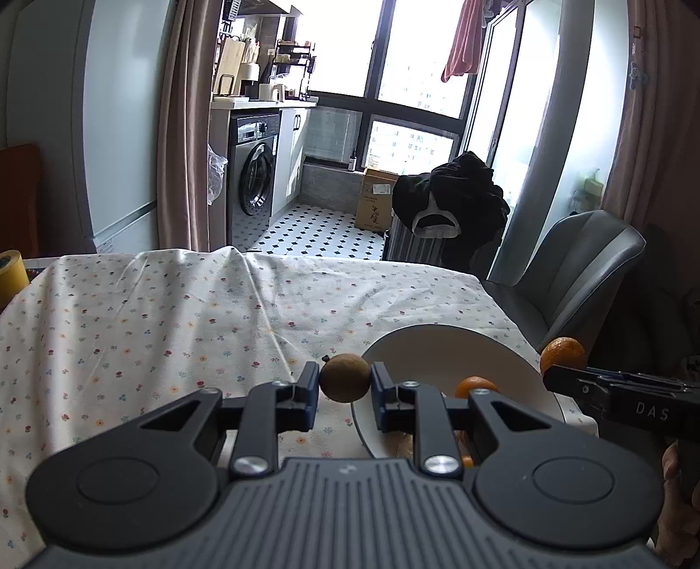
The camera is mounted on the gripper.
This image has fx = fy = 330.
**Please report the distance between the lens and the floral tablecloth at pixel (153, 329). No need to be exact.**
The camera is 0.30 meters from the floral tablecloth at pixel (153, 329).

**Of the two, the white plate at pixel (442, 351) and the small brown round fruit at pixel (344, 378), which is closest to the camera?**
That's the small brown round fruit.

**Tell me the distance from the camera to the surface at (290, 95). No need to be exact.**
It's 2.14 meters away.

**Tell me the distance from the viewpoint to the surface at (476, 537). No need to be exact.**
The surface at (476, 537) sits about 0.04 meters away.

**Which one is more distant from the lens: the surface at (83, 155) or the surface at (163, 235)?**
Looks like the surface at (163, 235).

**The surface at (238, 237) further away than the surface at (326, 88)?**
No

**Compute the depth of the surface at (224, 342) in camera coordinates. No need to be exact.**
Maybe 0.31 meters.

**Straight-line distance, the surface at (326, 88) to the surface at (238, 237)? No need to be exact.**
Approximately 1.61 meters.

